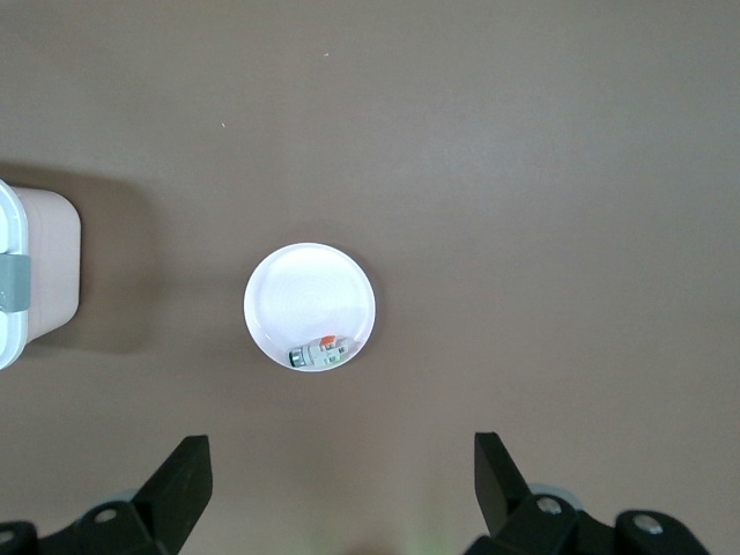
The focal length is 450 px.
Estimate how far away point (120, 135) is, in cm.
61.5
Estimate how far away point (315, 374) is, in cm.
66.0
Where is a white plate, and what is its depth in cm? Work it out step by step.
Pixel: (306, 294)
Endpoints: (244, 306), (374, 306)
Size in pixels = 374 - 244 = 130 px
Actual size: about 18.2 cm
Depth = focal length * actual size / size in pixels = 450 * 18.2 / 130 = 63.0 cm
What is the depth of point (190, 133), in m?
0.611
